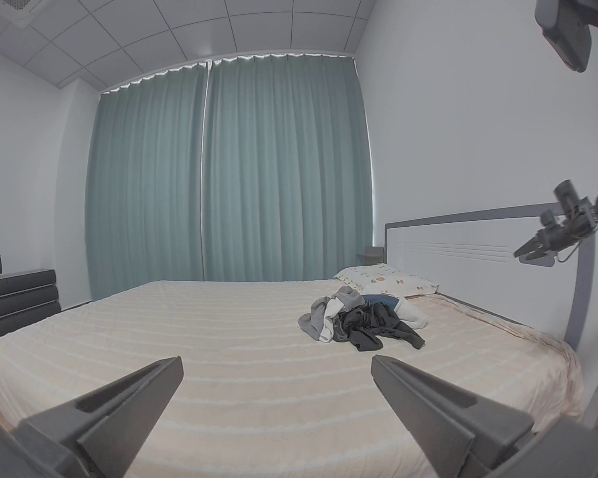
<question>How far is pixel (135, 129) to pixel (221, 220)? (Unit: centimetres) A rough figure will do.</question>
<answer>161 centimetres</answer>
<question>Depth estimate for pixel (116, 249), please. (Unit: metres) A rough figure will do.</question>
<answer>1.81 metres</answer>
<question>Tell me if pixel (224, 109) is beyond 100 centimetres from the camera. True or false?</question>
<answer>true</answer>
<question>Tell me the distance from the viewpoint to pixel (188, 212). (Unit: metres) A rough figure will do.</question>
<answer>1.89 metres</answer>
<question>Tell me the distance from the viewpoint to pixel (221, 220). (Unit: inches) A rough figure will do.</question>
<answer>76 inches</answer>
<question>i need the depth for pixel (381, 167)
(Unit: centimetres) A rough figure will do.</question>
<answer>181 centimetres</answer>
